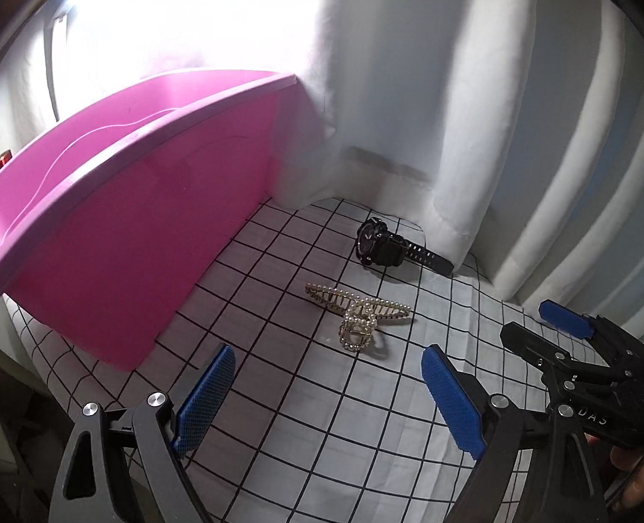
Give me the range from the camera to point (540,374). Report lengths in centimeters.

24.4

Give me the depth of point (240,223). Report lengths in centimeters.

33.1

depth from camera for point (177,418)
Report lengths in centimeters.

6.1

